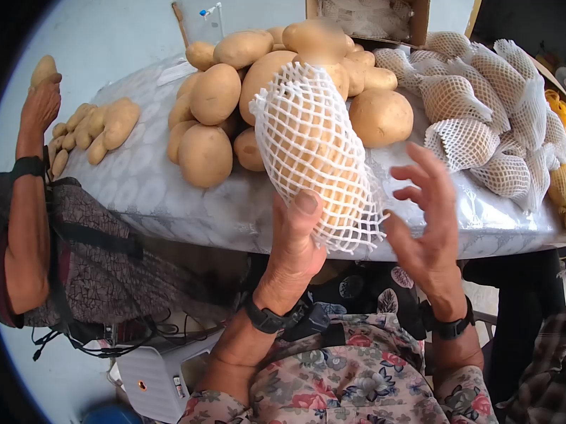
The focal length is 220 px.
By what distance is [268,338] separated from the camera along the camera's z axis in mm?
243

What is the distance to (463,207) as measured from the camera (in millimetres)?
240

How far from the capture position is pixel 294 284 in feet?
0.688

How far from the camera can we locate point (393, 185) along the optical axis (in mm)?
275

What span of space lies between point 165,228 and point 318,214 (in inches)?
12.44

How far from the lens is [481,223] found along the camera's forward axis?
0.223 meters

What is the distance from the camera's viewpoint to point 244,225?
0.993 feet

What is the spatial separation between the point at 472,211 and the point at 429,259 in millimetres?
176

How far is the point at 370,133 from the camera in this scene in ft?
0.840

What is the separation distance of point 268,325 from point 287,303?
3.8 cm

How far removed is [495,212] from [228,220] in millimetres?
418

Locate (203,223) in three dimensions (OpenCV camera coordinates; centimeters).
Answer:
(-12.3, 1.7, 32.1)

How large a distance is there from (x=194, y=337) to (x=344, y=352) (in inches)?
24.52

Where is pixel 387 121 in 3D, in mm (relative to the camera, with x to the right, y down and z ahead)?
(134, -123, 246)

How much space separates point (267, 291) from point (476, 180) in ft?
1.190

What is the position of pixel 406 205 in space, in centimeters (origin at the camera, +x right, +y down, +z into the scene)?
(16.5, -1.0, 25.8)

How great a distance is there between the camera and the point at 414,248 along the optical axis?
165 mm

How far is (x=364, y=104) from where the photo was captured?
0.253 m
